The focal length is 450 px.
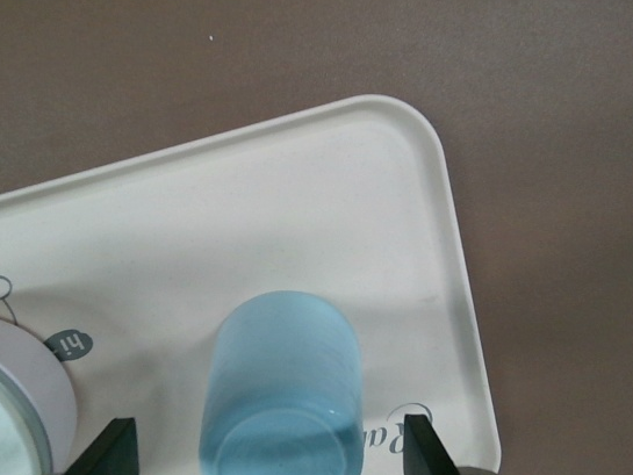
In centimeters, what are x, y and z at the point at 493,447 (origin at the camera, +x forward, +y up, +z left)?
(24.1, -11.4, -9.5)

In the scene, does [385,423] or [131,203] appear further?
[385,423]

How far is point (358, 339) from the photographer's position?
0.228 m

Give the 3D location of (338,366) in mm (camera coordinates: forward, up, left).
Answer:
(168, -49, -8)

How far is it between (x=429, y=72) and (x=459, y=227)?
0.075 m

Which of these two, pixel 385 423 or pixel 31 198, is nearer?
pixel 31 198

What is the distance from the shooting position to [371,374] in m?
0.232

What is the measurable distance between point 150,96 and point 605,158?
0.219m

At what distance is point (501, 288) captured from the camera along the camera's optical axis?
0.231 meters

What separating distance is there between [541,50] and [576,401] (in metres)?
0.182

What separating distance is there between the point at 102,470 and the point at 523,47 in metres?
0.237

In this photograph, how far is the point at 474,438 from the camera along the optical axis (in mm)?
241

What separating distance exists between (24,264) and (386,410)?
0.196m

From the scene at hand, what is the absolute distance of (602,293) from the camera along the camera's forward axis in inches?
9.25

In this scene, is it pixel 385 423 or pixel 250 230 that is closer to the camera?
pixel 250 230

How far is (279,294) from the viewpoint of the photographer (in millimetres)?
221

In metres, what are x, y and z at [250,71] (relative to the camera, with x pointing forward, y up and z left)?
(0.207, 0.076, 0.030)

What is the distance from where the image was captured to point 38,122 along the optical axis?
204 millimetres

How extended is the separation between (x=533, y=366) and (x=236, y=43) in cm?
22.0

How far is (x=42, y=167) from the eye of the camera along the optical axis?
8.17 inches

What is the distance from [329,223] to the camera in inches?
8.59
